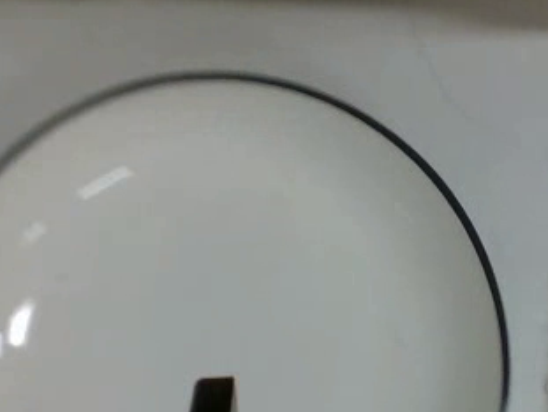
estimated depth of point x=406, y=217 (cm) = 34.8
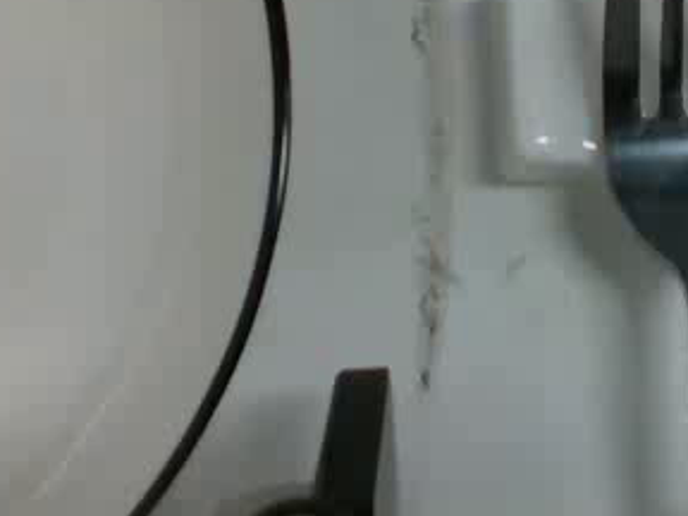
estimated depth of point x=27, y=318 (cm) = 22.8
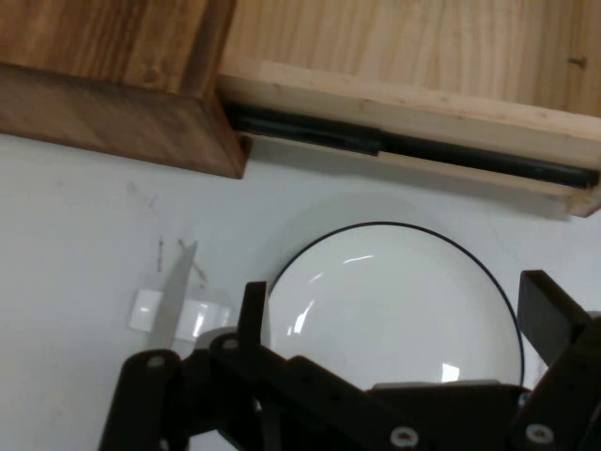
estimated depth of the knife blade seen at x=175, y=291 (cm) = 44.1
